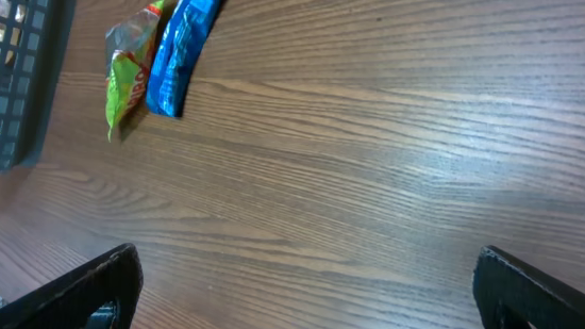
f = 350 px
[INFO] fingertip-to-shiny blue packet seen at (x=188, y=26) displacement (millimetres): 144 left, 20 up, 364 forward
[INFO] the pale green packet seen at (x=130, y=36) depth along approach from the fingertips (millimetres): 386
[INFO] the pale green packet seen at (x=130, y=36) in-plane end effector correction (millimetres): 230 left, 5 up
